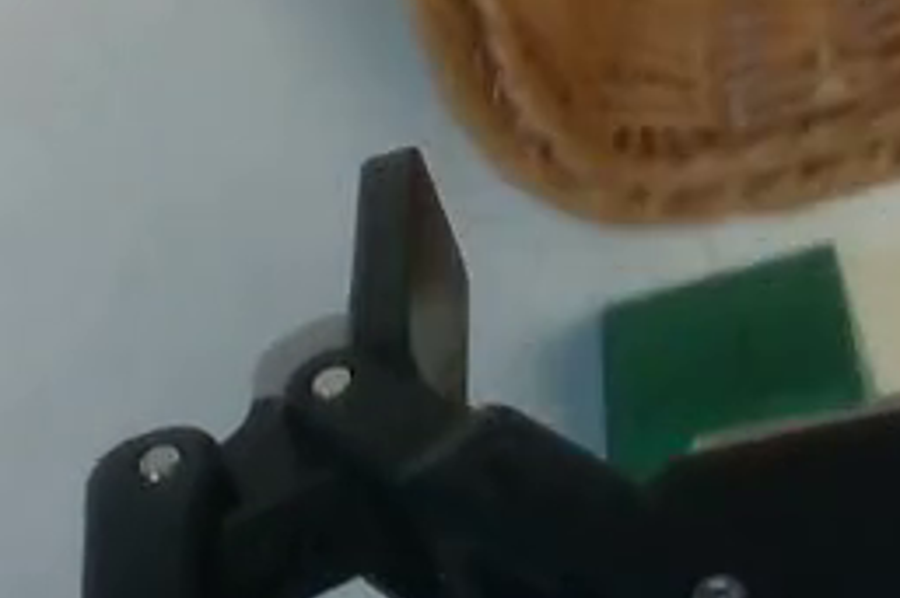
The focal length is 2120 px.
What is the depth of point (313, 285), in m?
0.430
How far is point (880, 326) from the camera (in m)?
0.431
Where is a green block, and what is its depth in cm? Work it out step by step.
Pixel: (754, 347)
Edge pixels: (607, 397), (853, 327)
Apparent span = sqrt((853 - 607)**2 + (397 - 327)**2) = 256 px
Physical span ~ 4.8 cm
Depth = focal length * physical span / apparent span = 2120 * 4.8 / 256 = 39.8 cm
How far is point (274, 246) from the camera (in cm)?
42.5
